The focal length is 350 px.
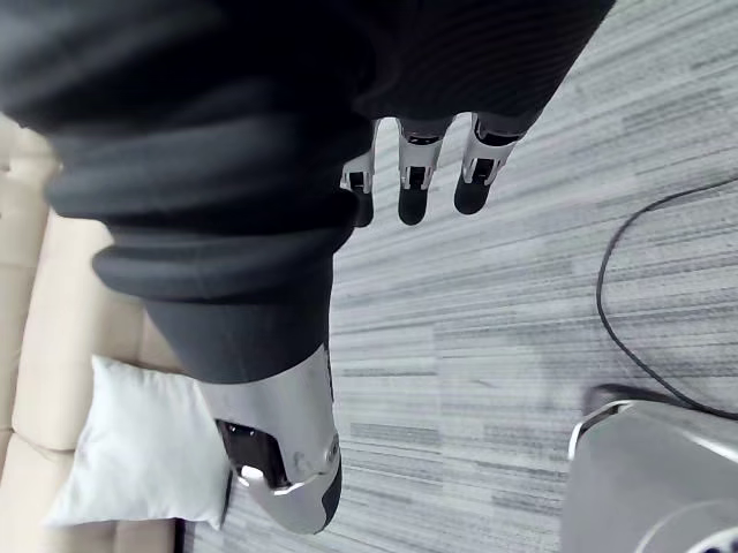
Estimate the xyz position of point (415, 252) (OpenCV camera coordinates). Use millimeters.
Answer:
(121, -82, 767)

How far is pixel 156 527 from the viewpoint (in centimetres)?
103.5

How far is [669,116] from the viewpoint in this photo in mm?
530

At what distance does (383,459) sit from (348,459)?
0.093m

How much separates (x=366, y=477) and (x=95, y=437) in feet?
2.269

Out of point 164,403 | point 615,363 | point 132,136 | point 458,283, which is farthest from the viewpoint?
point 164,403

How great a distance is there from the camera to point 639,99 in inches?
21.90

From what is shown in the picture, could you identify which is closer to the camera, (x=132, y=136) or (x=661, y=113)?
(x=132, y=136)

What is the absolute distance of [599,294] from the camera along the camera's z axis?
55.1 centimetres

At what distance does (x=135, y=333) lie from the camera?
1.087 metres

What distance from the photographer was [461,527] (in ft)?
1.988

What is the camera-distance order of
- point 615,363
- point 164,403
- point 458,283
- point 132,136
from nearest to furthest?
point 132,136 → point 615,363 → point 458,283 → point 164,403

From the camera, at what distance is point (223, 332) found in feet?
0.205

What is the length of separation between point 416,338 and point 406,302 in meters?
0.082

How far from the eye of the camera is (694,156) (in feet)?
1.662

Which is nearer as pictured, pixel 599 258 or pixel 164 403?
pixel 599 258

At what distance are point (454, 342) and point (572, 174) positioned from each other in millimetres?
358

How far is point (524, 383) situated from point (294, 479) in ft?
1.957

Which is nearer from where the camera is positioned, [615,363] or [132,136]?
[132,136]

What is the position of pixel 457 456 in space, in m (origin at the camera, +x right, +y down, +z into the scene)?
(0.176, 0.305, 0.635)

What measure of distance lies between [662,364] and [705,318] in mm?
83

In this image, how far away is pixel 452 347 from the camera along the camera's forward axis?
677mm

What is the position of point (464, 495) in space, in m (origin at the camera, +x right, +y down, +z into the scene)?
(0.182, 0.364, 0.614)
